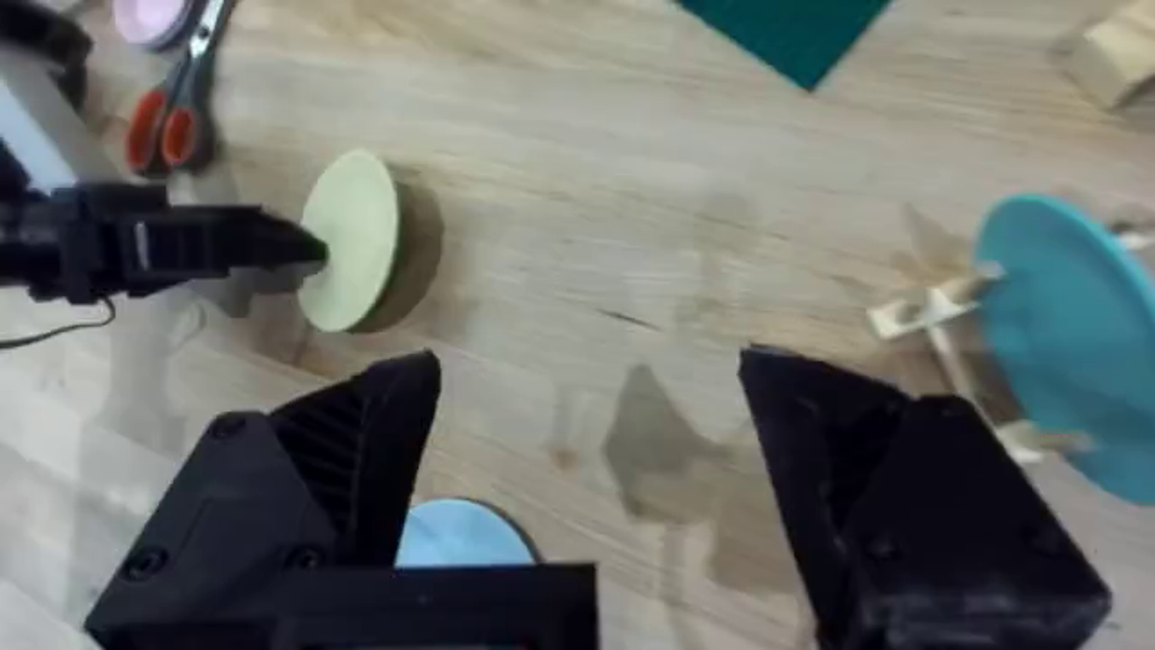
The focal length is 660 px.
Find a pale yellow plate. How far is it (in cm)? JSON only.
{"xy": [351, 219], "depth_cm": 42.2}
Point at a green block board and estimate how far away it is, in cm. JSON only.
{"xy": [796, 33], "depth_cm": 35.8}
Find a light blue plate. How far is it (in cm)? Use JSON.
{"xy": [1069, 307], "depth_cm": 23.2}
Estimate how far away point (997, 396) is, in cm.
30.1
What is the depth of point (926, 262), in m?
0.321
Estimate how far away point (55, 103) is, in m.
0.393
